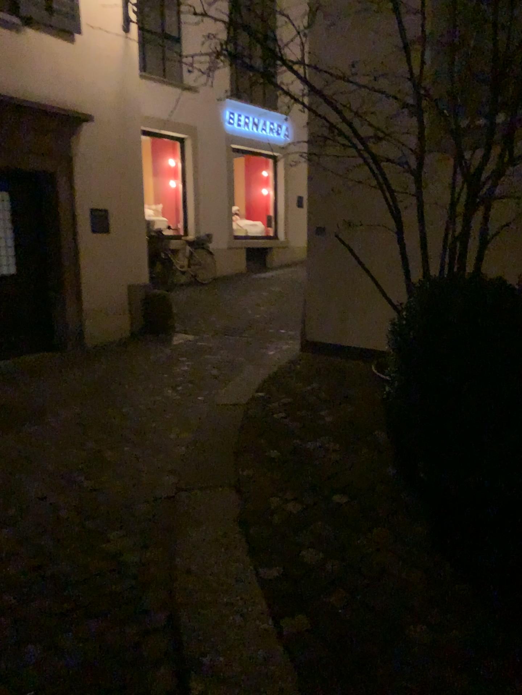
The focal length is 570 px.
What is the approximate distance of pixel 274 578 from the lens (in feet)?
6.63

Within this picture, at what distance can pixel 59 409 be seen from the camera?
429 centimetres

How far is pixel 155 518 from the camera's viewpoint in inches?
101

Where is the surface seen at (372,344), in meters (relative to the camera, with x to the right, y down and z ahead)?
(0.97, 0.04, 4.96)

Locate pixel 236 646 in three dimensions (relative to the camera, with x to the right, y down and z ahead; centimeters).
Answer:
(-7, 91, 170)

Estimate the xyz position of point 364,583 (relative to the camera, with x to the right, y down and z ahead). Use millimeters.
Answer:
(358, 838, 1967)

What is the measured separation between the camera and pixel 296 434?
337cm

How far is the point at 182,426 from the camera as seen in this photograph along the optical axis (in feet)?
12.5

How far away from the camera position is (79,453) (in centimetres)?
344

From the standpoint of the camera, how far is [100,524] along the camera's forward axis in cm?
262

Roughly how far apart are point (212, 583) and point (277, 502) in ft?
2.01

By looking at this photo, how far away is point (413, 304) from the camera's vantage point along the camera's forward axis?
2004 mm

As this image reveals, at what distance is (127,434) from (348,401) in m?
1.49

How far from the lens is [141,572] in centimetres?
224

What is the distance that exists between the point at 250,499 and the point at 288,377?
2.07m
